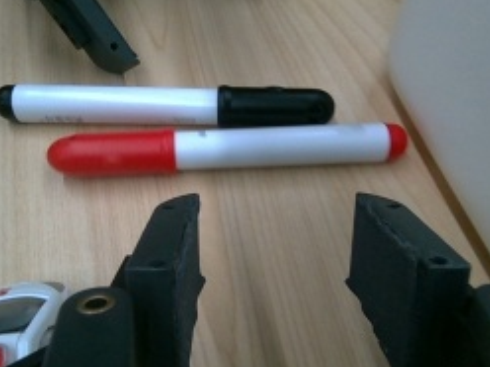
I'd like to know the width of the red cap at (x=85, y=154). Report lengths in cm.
1.6

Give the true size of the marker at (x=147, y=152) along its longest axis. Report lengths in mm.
137

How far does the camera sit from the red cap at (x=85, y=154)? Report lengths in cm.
15.8

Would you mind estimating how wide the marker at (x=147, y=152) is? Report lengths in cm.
1.4

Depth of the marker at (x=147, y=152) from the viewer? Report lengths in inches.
6.3

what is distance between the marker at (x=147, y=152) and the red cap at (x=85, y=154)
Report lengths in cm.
2.2

